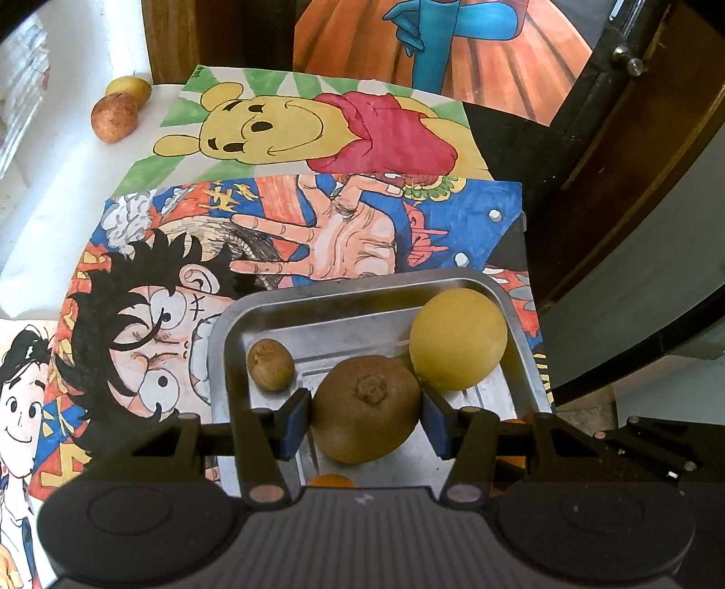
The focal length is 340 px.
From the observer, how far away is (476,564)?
3.8cm

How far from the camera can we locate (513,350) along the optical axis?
0.207m

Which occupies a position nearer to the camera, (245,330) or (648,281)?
(245,330)

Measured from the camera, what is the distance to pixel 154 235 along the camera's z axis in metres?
0.223

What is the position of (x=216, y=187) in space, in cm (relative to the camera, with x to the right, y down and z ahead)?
(-11.7, -9.9, 23.3)

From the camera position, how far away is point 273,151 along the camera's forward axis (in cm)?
28.2

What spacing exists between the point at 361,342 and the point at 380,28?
0.580 m

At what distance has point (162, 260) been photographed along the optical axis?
214 millimetres

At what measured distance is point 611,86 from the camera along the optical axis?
0.473 metres

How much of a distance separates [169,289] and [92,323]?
0.068m

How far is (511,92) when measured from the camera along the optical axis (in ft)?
1.801

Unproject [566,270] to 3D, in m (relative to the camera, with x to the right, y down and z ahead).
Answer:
(0.522, -0.111, 0.756)

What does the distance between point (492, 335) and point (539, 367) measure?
7.8 centimetres

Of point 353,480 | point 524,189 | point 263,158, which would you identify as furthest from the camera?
point 524,189

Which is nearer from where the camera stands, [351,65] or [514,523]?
[514,523]

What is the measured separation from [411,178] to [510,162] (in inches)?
25.72

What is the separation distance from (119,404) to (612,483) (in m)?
0.236

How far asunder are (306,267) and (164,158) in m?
0.206

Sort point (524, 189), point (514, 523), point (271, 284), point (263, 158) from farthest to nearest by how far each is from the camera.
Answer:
point (524, 189) → point (263, 158) → point (271, 284) → point (514, 523)

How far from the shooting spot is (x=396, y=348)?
210mm

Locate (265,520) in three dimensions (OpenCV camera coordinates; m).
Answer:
(-0.017, 0.036, 0.049)

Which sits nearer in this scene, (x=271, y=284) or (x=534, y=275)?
(x=271, y=284)

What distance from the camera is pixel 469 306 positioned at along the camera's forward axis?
171 millimetres
